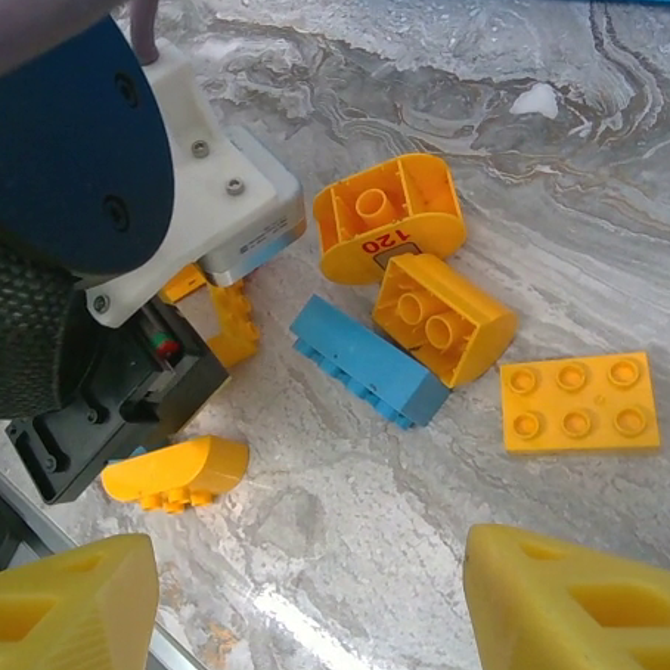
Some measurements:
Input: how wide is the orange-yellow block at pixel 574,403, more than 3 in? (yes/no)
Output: no
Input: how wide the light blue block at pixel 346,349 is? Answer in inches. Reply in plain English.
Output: From the image, the width of the light blue block at pixel 346,349 is estimated at 1.0 in.
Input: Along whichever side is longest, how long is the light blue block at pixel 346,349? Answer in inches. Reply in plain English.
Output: Lengthwise, the light blue block at pixel 346,349 comes in at around 2.7 in.
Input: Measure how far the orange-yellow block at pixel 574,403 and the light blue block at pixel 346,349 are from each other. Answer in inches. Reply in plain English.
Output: In the real scene, the orange-yellow block at pixel 574,403 and the light blue block at pixel 346,349 are separated by 3.3 in, point to point.
